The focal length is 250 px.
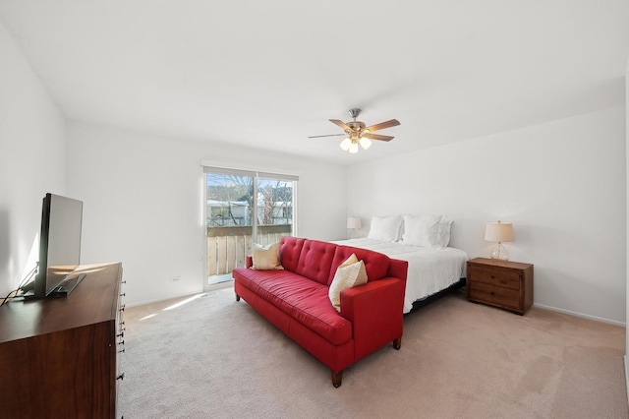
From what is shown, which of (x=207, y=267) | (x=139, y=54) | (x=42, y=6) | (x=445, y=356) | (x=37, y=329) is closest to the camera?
(x=37, y=329)

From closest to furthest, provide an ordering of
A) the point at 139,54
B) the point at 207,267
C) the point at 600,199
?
the point at 139,54 → the point at 600,199 → the point at 207,267

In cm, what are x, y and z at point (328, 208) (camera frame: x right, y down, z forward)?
(32, -3, 551)

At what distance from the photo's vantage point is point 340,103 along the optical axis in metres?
2.51

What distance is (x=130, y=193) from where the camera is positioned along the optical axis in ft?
10.8

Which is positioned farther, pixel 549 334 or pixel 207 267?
pixel 207 267

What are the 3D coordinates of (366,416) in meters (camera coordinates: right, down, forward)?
(0.32, 1.29, 1.53)

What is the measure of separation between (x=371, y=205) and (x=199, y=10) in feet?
14.6

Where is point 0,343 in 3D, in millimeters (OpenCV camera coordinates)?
(-1092, 467, 854)

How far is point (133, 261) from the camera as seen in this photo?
328cm

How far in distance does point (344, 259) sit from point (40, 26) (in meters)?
2.80

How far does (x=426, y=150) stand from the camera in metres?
4.34

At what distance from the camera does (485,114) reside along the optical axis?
9.34ft

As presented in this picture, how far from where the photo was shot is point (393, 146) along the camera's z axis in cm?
415

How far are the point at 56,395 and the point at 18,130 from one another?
69.3 inches

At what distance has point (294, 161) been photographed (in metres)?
4.88

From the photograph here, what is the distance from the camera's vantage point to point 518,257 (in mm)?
3346

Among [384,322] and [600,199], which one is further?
[600,199]

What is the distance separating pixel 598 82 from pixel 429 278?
7.78 ft

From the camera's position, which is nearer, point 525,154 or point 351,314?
point 351,314

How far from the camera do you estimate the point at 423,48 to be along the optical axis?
1690mm

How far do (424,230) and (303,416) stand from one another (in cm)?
316

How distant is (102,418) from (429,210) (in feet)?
14.6
